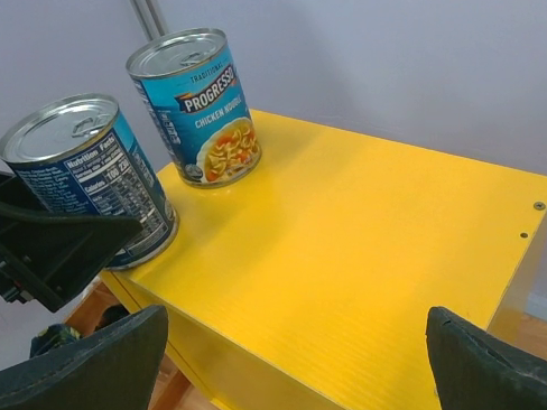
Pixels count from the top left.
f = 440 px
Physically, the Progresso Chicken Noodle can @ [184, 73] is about 135 mm in length.
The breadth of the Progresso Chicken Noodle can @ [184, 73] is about 78 mm.
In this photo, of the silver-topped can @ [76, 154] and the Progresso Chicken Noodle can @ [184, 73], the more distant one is the Progresso Chicken Noodle can.
